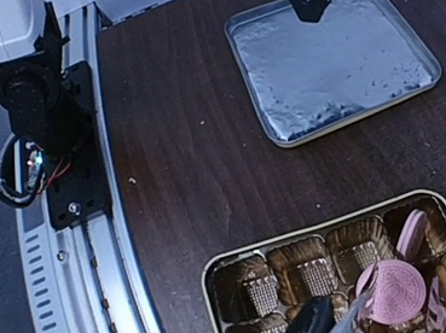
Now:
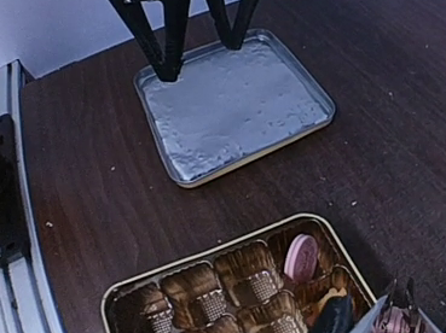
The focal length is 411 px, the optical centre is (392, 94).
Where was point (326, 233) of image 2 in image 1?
[444, 212]
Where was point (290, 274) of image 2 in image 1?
[403, 251]
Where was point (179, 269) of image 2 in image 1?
[288, 242]
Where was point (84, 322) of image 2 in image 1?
[169, 285]
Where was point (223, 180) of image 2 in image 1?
[322, 140]
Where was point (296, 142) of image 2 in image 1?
[400, 104]
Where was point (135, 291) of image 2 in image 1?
[238, 262]
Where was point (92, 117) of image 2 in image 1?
[178, 66]
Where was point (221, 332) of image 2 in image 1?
hidden
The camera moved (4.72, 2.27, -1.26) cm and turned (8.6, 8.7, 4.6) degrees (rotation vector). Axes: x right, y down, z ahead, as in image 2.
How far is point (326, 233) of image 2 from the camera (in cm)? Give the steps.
Same point in image 1: (444, 212)
Lens distortion: too large to triangulate
Estimated depth ≈ 28.5 cm
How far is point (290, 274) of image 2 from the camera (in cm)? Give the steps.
Same point in image 1: (403, 251)
Lens distortion: too large to triangulate
Estimated depth ≈ 26.7 cm
